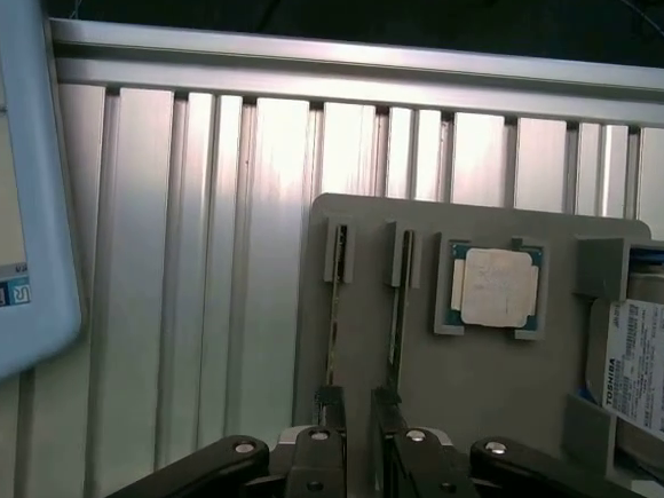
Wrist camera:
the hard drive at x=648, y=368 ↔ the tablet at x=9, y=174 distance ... 33cm.
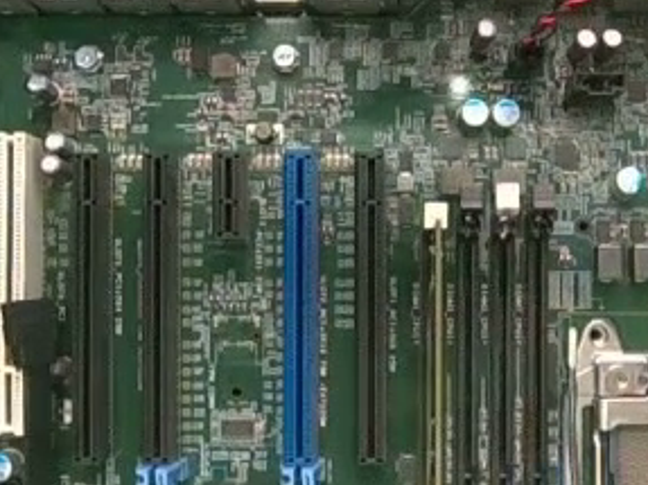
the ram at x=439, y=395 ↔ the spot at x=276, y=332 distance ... 5cm.
